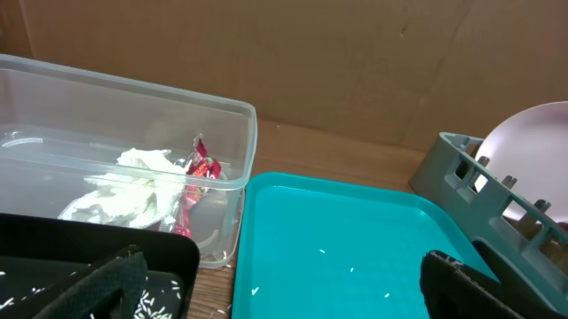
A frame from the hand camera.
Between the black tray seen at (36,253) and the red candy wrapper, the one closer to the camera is the black tray.
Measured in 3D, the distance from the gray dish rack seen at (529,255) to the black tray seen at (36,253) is 49.0 cm.
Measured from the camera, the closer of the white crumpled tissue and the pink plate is the white crumpled tissue.
